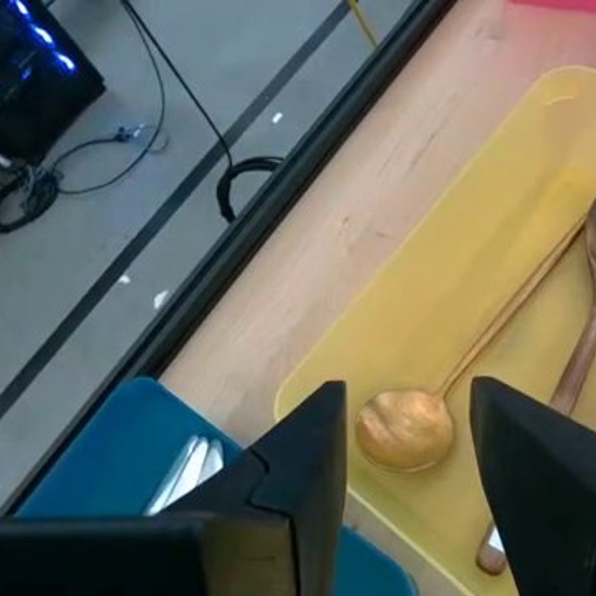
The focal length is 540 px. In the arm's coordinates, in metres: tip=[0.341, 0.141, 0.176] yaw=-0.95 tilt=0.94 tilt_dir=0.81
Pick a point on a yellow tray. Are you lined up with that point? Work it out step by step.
Yellow tray: pixel (484, 216)
Spot straight below the gripper: (469, 540)
Offset right in the picture ≈ 0.030 m
Offset up in the picture ≈ 0.174 m
Picture right, in the arm's axes = (cos(yaw), sin(yaw)) = (cos(-0.95), sin(-0.95)) = (0.582, -0.813)
Picture up, in the arm's axes = (-sin(yaw), cos(yaw)) = (0.813, 0.582)
Move = offset right · picture right + offset up · picture up = 0.030 · (0.582, -0.813) + 0.174 · (0.813, 0.582) = (0.159, 0.077) m
Goal = tip + move = (0.341, 0.141) + (0.159, 0.077) = (0.500, 0.218) m
Distance to move = √(0.159² + 0.077²) = 0.177 m
Lined up (within 0.02 m)? 0.177 ≥ 0.02, so no
